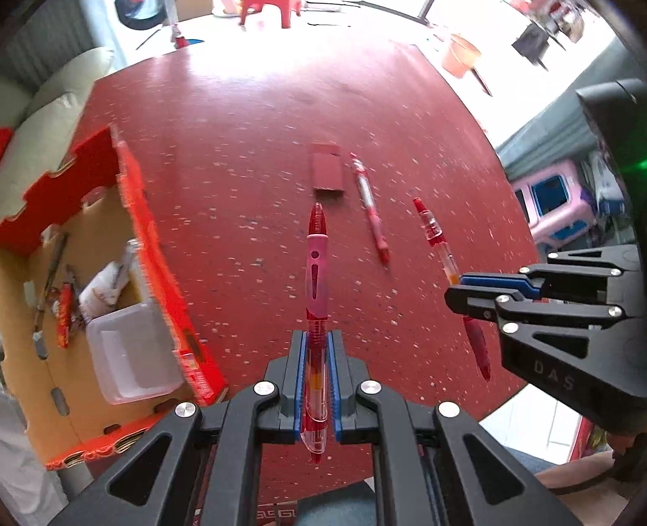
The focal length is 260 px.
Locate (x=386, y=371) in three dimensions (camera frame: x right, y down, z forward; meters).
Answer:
(0.071, 0.119, 0.262)

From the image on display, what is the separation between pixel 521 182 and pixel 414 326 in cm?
143.2

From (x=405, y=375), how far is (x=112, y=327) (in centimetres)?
30.0

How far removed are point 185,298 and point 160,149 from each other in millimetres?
212

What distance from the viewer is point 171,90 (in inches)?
12.01

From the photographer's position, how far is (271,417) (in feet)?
0.223

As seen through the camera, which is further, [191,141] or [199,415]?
[191,141]

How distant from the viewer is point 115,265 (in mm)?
206

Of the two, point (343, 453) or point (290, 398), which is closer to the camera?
point (290, 398)

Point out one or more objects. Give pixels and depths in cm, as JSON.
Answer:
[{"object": "pink-grip pen", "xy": [316, 281], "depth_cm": 12.0}, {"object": "red table", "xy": [238, 156], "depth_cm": 29.4}, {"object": "cardboard box", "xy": [113, 281], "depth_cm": 19.8}]

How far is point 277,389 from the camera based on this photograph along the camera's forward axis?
76 mm

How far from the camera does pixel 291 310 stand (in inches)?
10.32

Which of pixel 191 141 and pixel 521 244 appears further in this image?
pixel 521 244

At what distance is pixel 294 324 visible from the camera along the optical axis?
25.9 centimetres

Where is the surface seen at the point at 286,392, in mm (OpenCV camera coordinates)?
(-12, 42, 76)

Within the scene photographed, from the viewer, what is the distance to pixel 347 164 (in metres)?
0.319

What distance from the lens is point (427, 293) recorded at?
29.6cm

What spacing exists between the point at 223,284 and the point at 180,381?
0.115 metres
